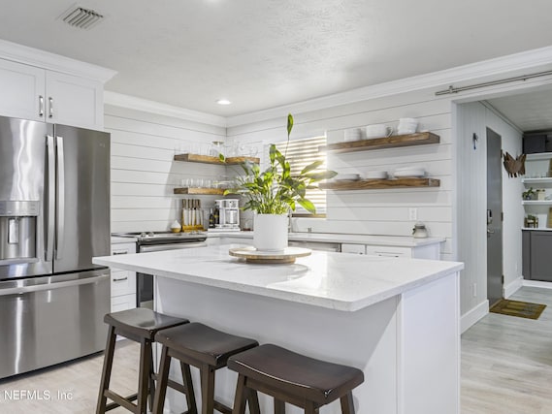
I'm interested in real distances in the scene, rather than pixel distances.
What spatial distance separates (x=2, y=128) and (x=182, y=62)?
4.67 ft

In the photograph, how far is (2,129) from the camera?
2957 millimetres

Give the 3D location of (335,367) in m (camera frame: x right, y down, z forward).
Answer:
(0.21, 0.58, 1.53)

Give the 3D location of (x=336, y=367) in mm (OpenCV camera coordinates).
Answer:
(217, 582, 1526)

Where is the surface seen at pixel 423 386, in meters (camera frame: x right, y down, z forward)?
(0.61, 0.74, 1.74)

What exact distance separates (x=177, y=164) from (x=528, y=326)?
425 centimetres

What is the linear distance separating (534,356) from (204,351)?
3.05 meters

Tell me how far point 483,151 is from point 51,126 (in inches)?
172

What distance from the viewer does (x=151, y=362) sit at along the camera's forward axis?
7.18 ft

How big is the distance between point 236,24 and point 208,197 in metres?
2.99

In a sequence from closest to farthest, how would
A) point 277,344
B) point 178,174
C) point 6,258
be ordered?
1. point 277,344
2. point 6,258
3. point 178,174

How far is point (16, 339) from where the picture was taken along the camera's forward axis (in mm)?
3027

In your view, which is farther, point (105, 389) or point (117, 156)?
point (117, 156)

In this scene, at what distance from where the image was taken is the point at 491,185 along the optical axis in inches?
202

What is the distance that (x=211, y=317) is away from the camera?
2.23 m

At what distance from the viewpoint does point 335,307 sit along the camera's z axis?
4.27 feet

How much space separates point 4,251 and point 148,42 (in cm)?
181

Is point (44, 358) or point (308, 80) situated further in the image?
point (308, 80)

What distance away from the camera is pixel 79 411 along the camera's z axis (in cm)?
256

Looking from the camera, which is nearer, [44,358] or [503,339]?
[44,358]

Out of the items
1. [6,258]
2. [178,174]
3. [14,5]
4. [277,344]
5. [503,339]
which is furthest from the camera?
[178,174]

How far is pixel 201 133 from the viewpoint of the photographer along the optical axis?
544 centimetres

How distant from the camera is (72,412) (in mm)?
2551
